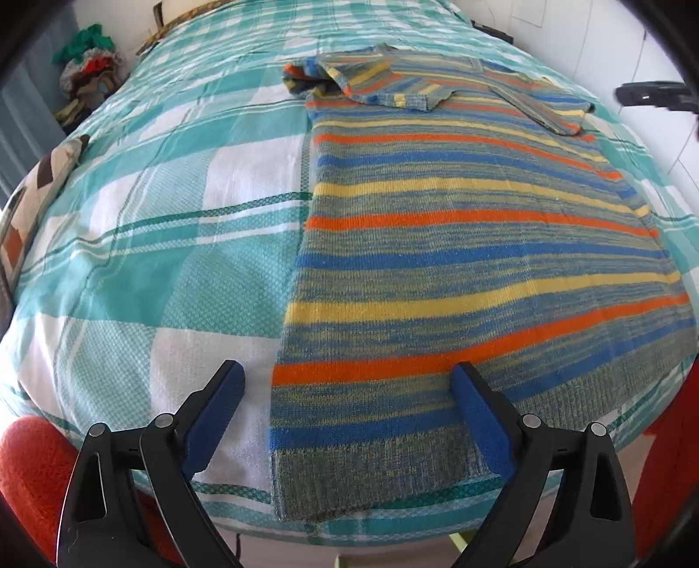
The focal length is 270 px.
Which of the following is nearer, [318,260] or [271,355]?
[271,355]

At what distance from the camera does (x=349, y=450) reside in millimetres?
92

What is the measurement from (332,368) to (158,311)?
0.324 ft

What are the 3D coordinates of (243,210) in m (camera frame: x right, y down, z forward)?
(-0.065, -0.051, 0.160)

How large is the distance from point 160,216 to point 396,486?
22.3cm

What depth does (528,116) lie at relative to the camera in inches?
8.45

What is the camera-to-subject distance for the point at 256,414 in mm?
98

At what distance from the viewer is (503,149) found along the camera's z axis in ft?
0.567

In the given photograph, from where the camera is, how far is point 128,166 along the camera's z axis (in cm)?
20.7

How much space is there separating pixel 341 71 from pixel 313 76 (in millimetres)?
34

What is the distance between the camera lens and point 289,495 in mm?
82

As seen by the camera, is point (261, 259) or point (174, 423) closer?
point (174, 423)

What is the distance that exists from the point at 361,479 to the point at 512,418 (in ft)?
0.198

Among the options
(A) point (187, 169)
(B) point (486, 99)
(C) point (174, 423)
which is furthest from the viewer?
(B) point (486, 99)

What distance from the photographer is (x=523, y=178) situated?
0.157m

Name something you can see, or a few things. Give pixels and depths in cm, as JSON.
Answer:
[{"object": "sweater", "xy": [459, 280], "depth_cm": 12.3}, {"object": "bed", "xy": [175, 219], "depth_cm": 16.2}]

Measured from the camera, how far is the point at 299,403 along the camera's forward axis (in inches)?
3.97

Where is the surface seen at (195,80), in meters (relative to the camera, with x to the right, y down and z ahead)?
(-0.292, -0.408, 0.343)
